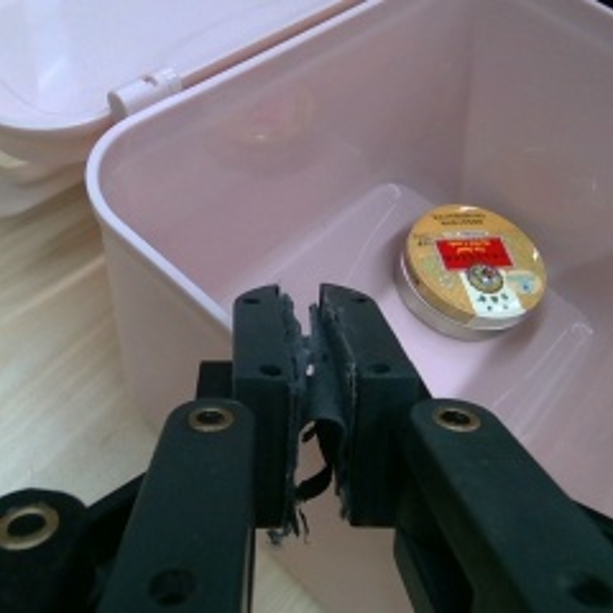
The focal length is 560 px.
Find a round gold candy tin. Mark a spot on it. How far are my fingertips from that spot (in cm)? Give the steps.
Where the fingertips would meet: at (299, 343), depth ~ 11.4 cm
Round gold candy tin: at (468, 272), depth ~ 26.8 cm
Forward = object depth - fingertip depth = 26.8 - 11.4 = 15.4 cm
Right of the fingertips ~ 9.5 cm
Down from the fingertips ~ -2.4 cm
Total distance = sqrt(forward**2 + right**2 + down**2) = sqrt(15.4**2 + 9.5**2 + (-2.4)**2) = 18.3 cm
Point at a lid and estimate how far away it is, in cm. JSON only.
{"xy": [29, 57], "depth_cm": 21.7}
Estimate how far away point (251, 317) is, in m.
0.10
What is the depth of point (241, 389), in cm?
8.1
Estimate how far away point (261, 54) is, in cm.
17.1
